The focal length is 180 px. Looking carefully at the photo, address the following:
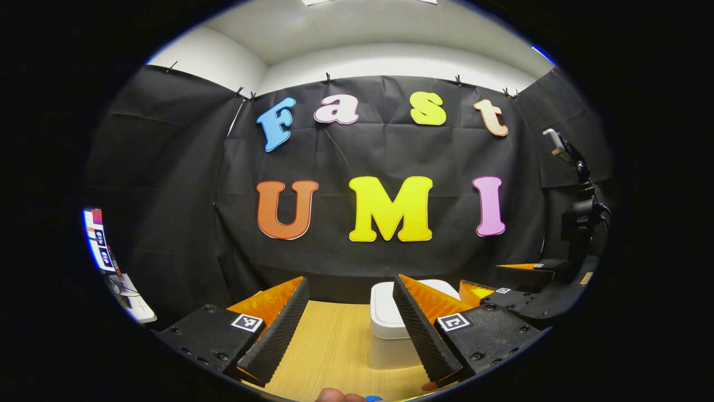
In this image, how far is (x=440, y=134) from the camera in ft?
2.27

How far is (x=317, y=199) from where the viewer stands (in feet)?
2.32

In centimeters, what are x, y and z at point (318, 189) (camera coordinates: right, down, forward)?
(-14.6, -7.4, 71.1)

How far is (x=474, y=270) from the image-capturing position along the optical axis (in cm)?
60.8

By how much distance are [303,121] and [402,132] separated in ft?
1.54

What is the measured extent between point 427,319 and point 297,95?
1.09 m

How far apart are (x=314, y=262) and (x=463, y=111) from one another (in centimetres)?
110.3

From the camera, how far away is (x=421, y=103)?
712 mm

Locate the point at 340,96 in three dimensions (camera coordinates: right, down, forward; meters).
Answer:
(-0.073, -0.639, 0.758)

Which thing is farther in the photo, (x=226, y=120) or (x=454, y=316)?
(x=226, y=120)

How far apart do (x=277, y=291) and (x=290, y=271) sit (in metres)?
0.64

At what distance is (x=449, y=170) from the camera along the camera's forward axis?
67.5cm

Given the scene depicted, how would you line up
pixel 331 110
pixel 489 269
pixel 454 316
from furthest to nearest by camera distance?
pixel 331 110 > pixel 489 269 > pixel 454 316

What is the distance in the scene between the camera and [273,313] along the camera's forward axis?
0.08 meters

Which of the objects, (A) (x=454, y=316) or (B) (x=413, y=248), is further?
(B) (x=413, y=248)

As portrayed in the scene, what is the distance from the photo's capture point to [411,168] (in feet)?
2.27

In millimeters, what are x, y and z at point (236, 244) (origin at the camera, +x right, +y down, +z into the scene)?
(-544, 202, 672)

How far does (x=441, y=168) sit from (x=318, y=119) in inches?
24.29

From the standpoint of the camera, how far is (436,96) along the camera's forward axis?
27.98 inches

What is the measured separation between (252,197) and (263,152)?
9.91 inches

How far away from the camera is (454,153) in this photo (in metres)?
0.68

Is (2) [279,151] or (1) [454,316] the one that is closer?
(1) [454,316]

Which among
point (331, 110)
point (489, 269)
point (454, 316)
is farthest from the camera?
point (331, 110)
